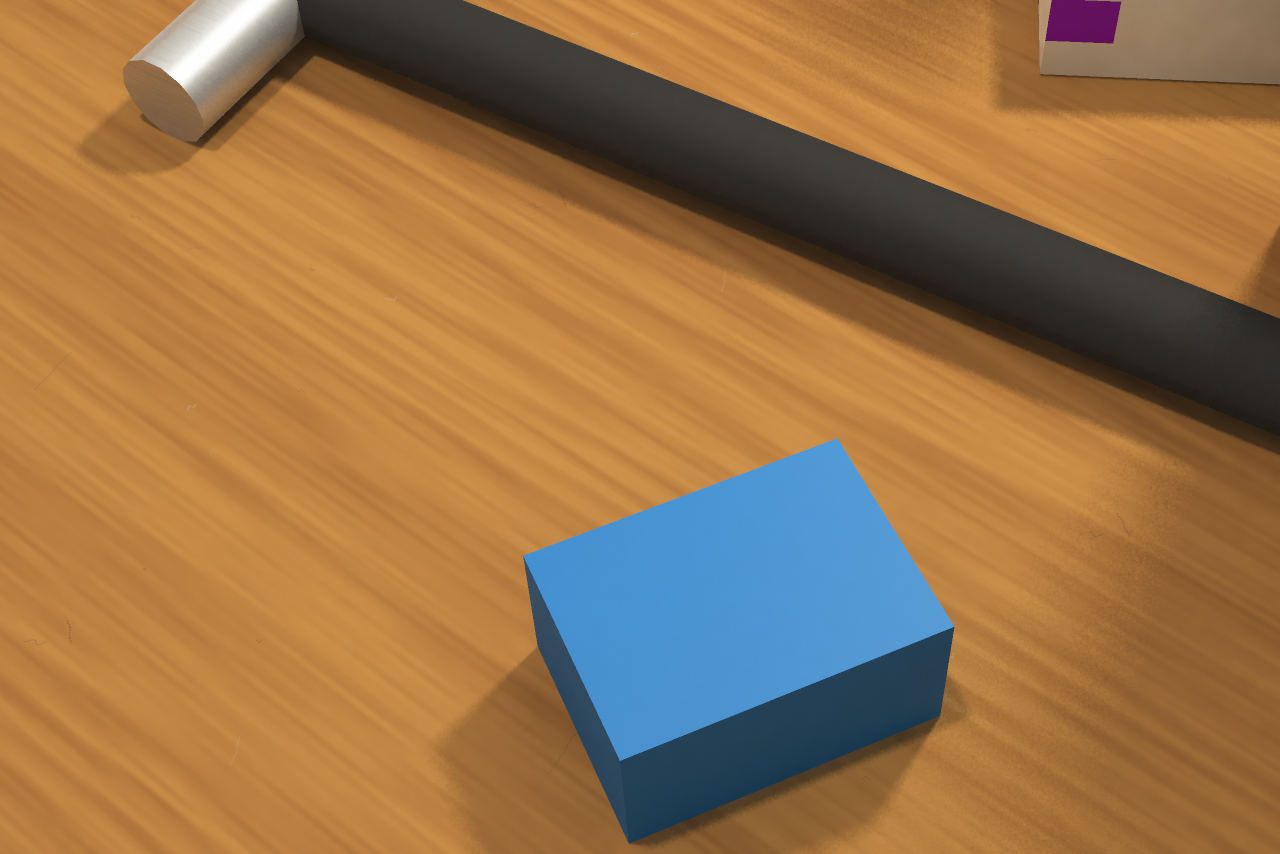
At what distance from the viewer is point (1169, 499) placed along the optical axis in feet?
1.458

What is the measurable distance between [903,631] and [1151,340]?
0.107 m

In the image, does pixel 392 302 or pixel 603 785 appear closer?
pixel 603 785

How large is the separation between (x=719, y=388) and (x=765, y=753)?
0.107 m

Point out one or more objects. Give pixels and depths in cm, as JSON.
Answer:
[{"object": "block", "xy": [737, 637], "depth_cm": 38.6}]

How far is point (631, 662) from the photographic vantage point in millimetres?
383

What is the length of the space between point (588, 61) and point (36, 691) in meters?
0.206

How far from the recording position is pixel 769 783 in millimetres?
404

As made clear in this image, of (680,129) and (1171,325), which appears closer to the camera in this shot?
(1171,325)

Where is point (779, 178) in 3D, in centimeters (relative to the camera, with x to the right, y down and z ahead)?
(3.4, -6.1, 48.0)

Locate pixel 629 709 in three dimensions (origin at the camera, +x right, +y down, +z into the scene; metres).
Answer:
(-0.002, 0.054, 0.377)

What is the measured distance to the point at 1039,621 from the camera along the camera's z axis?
1.399ft

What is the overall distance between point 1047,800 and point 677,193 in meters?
0.189

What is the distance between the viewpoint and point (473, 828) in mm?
402

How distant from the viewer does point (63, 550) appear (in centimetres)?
44.9

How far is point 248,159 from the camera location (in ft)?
1.718

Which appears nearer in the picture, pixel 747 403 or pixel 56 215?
pixel 747 403

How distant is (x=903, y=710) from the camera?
0.404 m
